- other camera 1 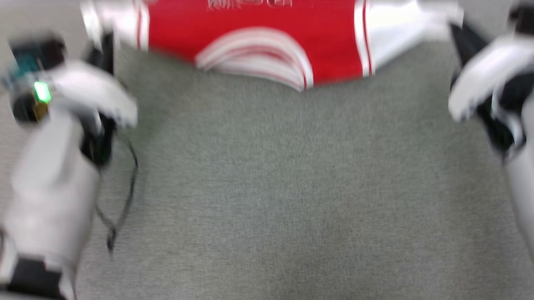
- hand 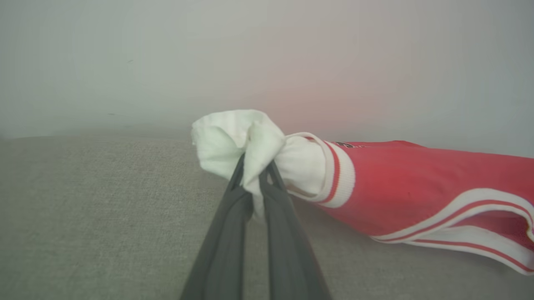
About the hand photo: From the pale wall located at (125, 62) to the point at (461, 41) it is 551 mm.
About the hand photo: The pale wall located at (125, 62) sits 327 mm from the camera.
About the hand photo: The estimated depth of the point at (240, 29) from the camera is 302 mm.
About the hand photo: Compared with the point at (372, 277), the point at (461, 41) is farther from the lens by 145 mm.
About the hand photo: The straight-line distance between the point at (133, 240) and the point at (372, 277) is 209 mm.
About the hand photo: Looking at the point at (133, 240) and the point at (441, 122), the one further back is the point at (441, 122).
